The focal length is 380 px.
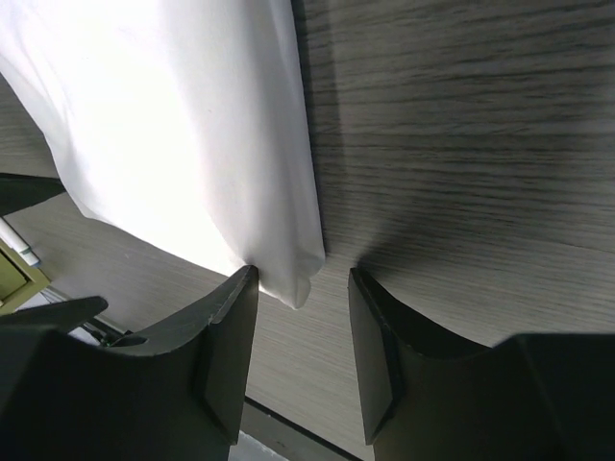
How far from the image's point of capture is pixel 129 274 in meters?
0.324

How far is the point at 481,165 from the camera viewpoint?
9.6cm

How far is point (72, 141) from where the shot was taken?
0.174 m

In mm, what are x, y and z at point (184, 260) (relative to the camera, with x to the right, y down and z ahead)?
(-80, 19, 240)

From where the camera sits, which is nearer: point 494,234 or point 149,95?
point 494,234

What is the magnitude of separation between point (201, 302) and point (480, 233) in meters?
0.082

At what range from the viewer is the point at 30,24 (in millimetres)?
143

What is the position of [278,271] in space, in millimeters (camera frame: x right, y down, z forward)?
(-12, 16, 147)

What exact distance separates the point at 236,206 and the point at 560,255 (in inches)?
4.06

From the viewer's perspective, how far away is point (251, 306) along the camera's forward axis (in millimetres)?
133

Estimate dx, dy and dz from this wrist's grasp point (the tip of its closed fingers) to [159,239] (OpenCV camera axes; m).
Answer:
(-0.072, -0.013, 0.037)

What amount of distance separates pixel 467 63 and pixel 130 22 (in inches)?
4.05

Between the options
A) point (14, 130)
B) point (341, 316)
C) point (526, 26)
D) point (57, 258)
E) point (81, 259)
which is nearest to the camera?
point (526, 26)

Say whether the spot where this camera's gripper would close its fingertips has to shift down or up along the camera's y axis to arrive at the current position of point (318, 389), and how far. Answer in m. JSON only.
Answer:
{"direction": "down", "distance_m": 0.090}

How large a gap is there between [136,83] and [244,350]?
0.101 metres

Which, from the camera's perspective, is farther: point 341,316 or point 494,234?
point 341,316

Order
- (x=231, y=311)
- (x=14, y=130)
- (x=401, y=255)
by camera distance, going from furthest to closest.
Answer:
1. (x=14, y=130)
2. (x=401, y=255)
3. (x=231, y=311)

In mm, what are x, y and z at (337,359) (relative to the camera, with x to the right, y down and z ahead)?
(16, 72, 210)

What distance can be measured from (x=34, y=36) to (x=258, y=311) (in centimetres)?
16.8

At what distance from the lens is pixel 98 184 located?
0.185m

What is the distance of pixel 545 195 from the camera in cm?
9.2

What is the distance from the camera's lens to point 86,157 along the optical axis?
0.176 metres

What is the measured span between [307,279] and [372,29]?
3.70 inches

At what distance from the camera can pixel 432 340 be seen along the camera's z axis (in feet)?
0.254

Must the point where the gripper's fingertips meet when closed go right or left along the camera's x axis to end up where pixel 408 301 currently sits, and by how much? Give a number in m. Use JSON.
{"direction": "right", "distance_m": 0.041}

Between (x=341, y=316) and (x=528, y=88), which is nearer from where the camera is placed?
(x=528, y=88)

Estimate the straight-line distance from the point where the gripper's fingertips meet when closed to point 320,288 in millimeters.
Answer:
27
